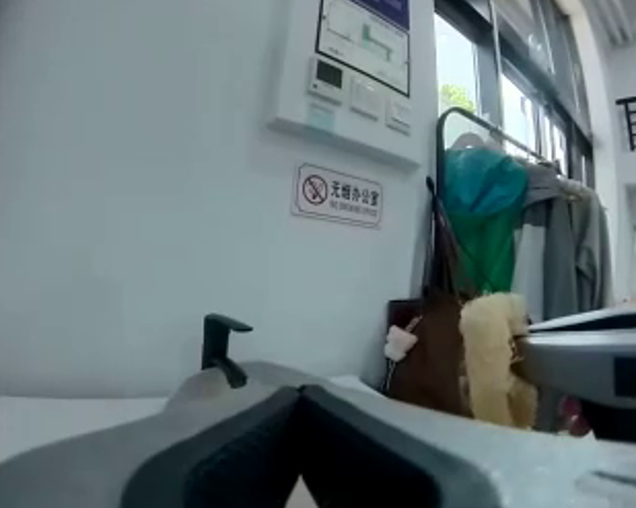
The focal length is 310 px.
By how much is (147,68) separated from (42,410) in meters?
0.611

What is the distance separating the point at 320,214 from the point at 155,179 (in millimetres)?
348

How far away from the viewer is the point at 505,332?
16.5 cm

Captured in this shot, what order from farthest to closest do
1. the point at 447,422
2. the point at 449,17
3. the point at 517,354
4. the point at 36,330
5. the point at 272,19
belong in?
the point at 449,17 → the point at 272,19 → the point at 36,330 → the point at 517,354 → the point at 447,422

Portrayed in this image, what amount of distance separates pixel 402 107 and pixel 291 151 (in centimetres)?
34.0

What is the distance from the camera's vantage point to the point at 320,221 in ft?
2.246

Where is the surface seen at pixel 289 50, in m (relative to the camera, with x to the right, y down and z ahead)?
(-0.057, -0.426, 0.574)

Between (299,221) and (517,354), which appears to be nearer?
(517,354)

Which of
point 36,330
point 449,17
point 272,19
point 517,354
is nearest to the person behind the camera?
point 517,354

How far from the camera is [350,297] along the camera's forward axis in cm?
73.9

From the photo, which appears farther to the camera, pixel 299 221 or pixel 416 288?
pixel 416 288

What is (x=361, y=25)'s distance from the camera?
26.36 inches

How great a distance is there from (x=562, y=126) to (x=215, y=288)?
11.588ft

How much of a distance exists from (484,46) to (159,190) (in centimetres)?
213.3

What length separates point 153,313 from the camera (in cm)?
50.3

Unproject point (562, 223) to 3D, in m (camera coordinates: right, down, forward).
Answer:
(0.660, -0.077, 0.721)

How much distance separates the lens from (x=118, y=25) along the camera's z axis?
0.425 meters

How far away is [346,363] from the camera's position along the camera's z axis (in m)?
0.743

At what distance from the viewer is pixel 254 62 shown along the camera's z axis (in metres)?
0.576

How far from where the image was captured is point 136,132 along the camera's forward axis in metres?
0.470

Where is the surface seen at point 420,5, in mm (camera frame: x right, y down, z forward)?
(336, -786, 801)

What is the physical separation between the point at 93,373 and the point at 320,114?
66.1 cm

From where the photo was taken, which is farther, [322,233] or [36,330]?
[322,233]
